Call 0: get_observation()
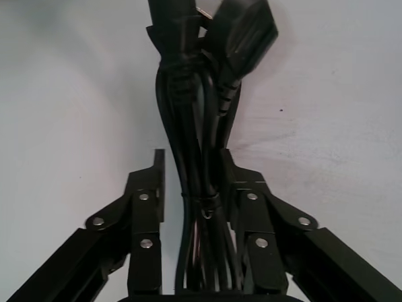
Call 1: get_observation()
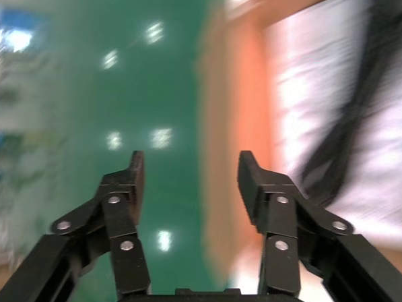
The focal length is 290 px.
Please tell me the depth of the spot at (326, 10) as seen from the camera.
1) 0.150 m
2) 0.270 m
2
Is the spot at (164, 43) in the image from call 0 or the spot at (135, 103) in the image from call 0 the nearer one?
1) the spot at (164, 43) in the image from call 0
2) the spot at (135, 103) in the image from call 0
1
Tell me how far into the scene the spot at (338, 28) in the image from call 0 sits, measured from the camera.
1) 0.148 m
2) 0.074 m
1
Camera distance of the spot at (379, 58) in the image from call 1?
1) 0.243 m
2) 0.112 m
1
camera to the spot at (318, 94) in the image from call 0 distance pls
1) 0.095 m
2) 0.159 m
2
